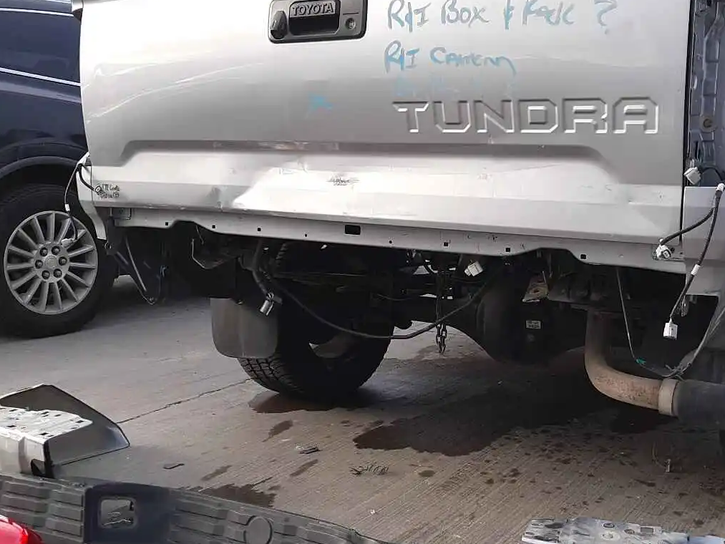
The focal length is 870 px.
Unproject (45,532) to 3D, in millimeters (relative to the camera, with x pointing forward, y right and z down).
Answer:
(2620, -924, 764)

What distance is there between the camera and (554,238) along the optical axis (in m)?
2.27

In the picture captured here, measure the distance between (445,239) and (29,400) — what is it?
1.83m

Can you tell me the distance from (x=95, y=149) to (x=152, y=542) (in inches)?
54.0

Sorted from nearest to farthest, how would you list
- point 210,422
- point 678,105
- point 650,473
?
point 678,105 → point 650,473 → point 210,422

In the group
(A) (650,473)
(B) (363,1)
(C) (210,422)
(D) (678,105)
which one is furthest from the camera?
(C) (210,422)

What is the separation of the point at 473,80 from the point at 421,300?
121cm

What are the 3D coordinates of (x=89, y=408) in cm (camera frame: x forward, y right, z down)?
(339, -103, 52)

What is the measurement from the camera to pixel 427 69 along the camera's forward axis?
2.37m

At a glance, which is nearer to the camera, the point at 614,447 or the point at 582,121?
the point at 582,121

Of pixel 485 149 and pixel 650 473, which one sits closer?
pixel 485 149

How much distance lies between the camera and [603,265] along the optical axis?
2488 mm

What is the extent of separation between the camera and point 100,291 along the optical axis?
555 cm

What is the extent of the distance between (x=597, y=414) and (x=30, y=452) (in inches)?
91.7

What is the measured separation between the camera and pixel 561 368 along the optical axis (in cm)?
459

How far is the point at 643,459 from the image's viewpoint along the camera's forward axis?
3.28 m

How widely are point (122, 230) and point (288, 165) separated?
2.83 feet

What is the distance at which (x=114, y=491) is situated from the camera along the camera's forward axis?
2.65m

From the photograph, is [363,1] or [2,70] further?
[2,70]

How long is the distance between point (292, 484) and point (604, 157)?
1.64m

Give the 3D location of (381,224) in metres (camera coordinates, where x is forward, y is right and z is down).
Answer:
(2.57, 0.06, -0.14)

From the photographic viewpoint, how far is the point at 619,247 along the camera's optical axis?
2.19 metres

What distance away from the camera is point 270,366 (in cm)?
386
